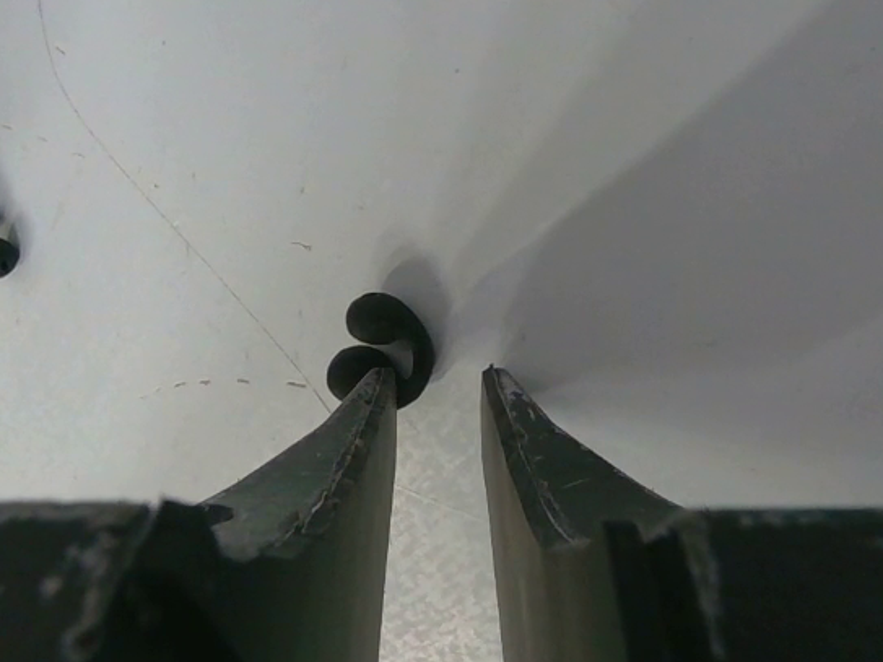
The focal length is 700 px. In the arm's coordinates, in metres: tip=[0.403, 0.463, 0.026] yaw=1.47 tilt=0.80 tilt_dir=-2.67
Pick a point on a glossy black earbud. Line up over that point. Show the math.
Glossy black earbud: pixel (381, 321)
Going straight down, the gripper lands at: (455, 370)
Error right in the image ~ -0.016 m
Error up in the image ~ 0.010 m
Image right, in the arm's axes = (cos(yaw), sin(yaw)) = (cos(1.47), sin(1.47)) = (0.101, 0.995)
Image up, in the arm's axes = (-sin(yaw), cos(yaw)) = (-0.995, 0.101)
Move = error right * image right + error up * image up = -0.016 * (0.101, 0.995) + 0.010 * (-0.995, 0.101) = (-0.012, -0.015) m
Goal = tip + move = (0.403, 0.463) + (-0.012, -0.015) = (0.391, 0.448) m
Length of the move = sqrt((-0.012)**2 + (-0.015)**2) = 0.019 m
Already lined up (within 0.02 m)? 0.019 < 0.02, so yes
